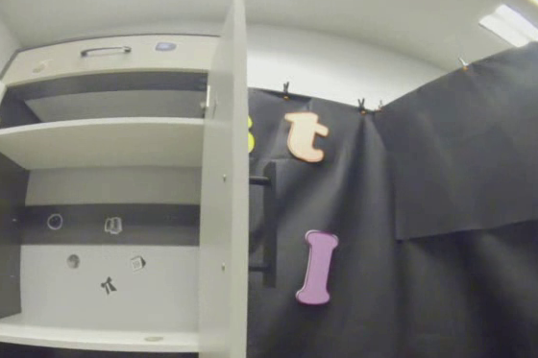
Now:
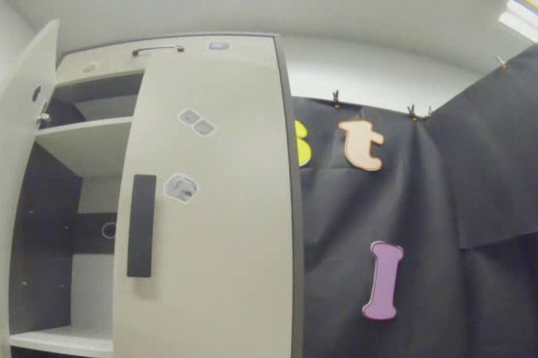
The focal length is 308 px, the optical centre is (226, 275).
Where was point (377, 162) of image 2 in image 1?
[319, 154]
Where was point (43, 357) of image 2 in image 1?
[1, 347]
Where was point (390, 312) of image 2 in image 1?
[323, 297]
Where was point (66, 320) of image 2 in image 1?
[17, 308]
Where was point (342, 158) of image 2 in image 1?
[284, 149]
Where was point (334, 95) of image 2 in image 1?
[285, 86]
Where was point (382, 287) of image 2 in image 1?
[316, 274]
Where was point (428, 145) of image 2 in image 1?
[374, 138]
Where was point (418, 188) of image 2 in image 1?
[358, 180]
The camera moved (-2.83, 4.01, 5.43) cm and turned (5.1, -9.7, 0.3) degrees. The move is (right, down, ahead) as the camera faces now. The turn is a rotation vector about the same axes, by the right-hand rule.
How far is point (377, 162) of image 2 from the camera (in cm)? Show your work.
Match in image 1: (319, 154)
Lens distortion: too large to triangulate
Depth by eye ~ 98.4 cm
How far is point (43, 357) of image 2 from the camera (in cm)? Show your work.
Match in image 1: (1, 347)
Lens distortion: too large to triangulate
Depth by eye ~ 59.3 cm
